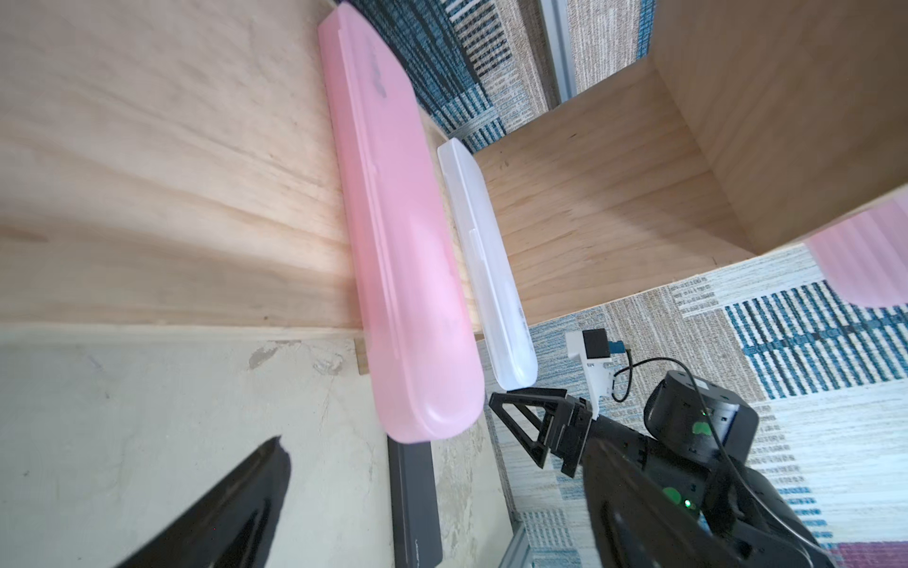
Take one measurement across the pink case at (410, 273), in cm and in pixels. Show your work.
Actual size ≈ 21.1 cm
Edge pixels: (372, 27), (436, 439)
Apparent size = √((436 - 372)² + (439 - 27)²) = 417 px
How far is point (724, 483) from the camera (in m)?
0.282
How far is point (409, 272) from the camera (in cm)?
13.5
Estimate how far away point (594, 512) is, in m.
0.093
